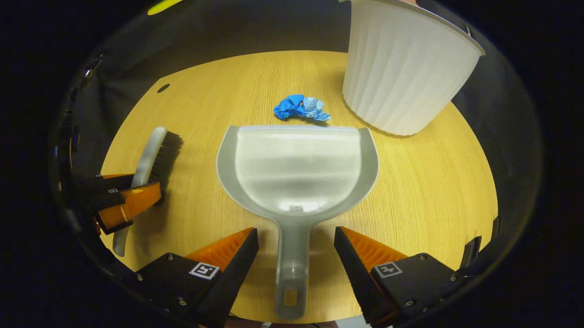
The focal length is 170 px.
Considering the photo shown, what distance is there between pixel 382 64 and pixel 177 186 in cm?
33.6

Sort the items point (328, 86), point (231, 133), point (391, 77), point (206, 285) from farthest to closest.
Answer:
1. point (328, 86)
2. point (231, 133)
3. point (391, 77)
4. point (206, 285)

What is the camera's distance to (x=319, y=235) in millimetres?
177

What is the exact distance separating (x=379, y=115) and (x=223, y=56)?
0.51 meters

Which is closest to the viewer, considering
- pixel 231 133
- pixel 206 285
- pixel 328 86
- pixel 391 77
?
pixel 206 285

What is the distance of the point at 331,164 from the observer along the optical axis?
217 millimetres

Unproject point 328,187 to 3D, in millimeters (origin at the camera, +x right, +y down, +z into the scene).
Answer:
(46, 33, 203)

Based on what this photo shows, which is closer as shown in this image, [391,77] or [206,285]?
[206,285]

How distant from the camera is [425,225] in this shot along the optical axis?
176mm

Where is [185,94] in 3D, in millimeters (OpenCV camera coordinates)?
(-258, -199, 311)

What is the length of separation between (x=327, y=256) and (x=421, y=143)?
0.27 meters

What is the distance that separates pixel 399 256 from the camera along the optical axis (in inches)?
3.28

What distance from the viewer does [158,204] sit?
0.19 metres

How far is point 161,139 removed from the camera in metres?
0.17

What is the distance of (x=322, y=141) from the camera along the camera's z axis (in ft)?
0.76

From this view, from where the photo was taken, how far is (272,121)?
0.861 ft

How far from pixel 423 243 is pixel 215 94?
0.49 meters

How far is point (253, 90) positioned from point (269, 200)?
9.84 inches

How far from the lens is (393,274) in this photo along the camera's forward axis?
0.194ft

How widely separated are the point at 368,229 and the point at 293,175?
12.5cm

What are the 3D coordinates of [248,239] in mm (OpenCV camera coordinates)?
(-37, 72, 123)

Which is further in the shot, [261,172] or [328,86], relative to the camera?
[328,86]
